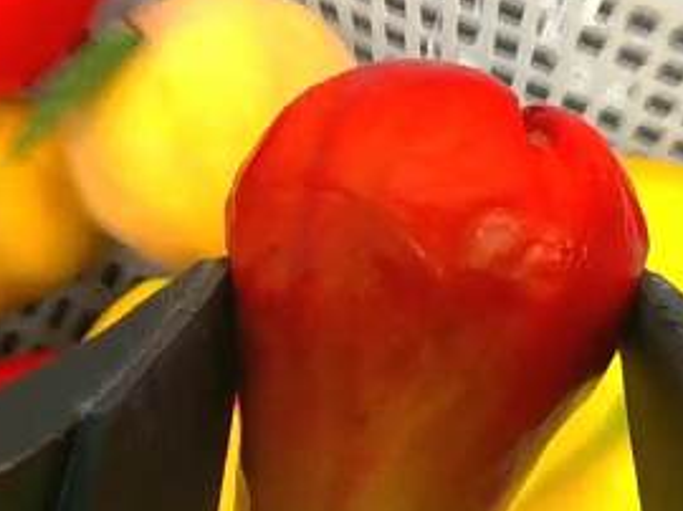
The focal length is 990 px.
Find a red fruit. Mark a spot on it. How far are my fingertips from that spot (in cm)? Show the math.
Where the fingertips would meet: at (436, 304), depth ≈ 14.9 cm
Red fruit: at (436, 244), depth ≈ 11.1 cm
Ahead = object depth - fingertip depth = 11.1 - 14.9 = -3.8 cm
Right of the fingertips ≈ 0.0 cm
Down from the fingertips ≈ -1.2 cm
Distance = √(ahead² + right² + down²) = √((-3.8)² + 0.0² + (-1.2)²) = 4.0 cm
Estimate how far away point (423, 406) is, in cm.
11.8
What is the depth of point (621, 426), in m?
0.197
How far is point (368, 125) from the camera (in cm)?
11.8
